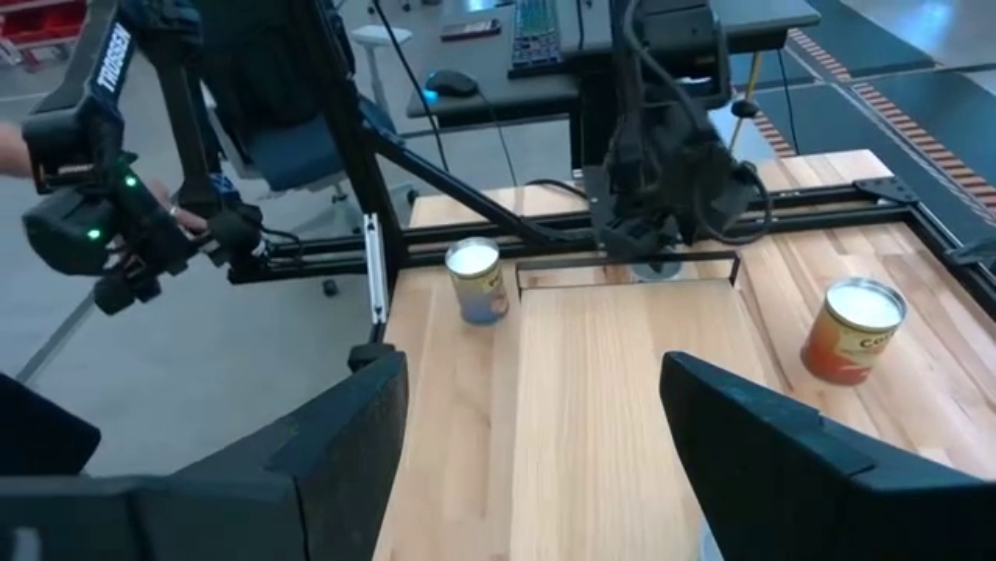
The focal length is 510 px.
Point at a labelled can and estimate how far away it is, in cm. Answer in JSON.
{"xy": [862, 312], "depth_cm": 48.9}
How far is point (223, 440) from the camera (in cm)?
157.9
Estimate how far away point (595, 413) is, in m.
0.396
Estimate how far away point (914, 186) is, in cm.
195.9
